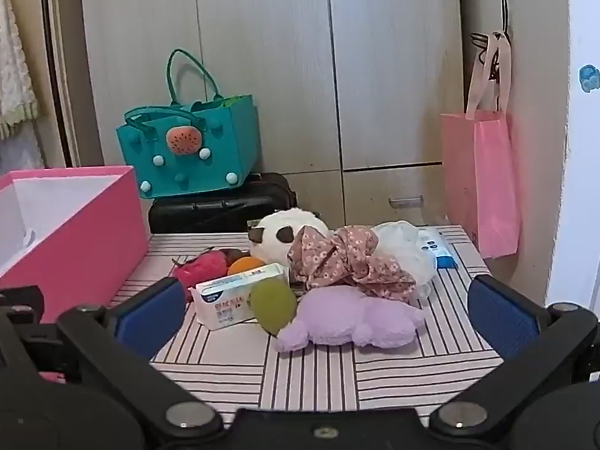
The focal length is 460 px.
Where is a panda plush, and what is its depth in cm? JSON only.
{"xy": [273, 234], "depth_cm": 44.1}
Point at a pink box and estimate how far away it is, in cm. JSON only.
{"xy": [63, 231], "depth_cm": 36.0}
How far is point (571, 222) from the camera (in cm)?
62.8
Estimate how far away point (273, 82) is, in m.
1.222
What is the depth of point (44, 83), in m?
1.313
